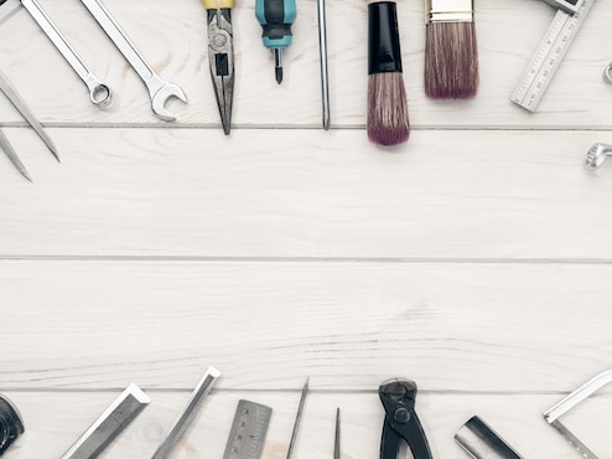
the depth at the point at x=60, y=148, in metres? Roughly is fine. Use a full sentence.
Measured from the camera, the point at x=60, y=148 is 0.90 metres away.
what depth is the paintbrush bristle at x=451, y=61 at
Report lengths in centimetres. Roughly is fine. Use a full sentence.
The paintbrush bristle at x=451, y=61 is at a depth of 88 centimetres.
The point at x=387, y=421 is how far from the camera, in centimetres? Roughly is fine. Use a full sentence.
From where the picture was taken, the point at x=387, y=421 is about 88 centimetres away.
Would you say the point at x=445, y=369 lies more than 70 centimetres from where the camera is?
Yes.
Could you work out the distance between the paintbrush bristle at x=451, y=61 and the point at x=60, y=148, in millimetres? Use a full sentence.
The real-world distance between the paintbrush bristle at x=451, y=61 and the point at x=60, y=148 is approximately 328 millimetres.
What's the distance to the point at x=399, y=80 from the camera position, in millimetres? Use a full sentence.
The point at x=399, y=80 has a depth from the camera of 883 millimetres.
